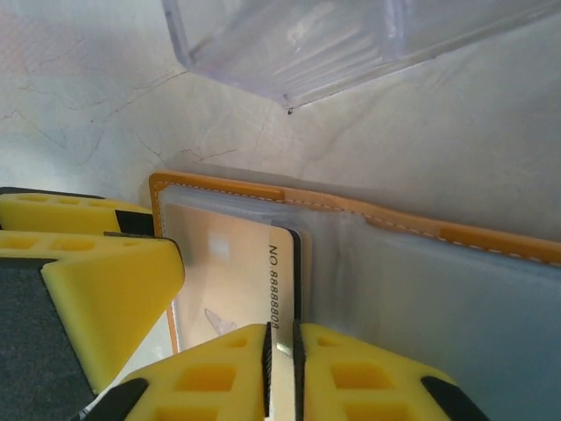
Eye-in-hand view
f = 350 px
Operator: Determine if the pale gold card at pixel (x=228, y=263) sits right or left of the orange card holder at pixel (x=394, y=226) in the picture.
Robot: left
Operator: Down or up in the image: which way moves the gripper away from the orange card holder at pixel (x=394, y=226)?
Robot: down
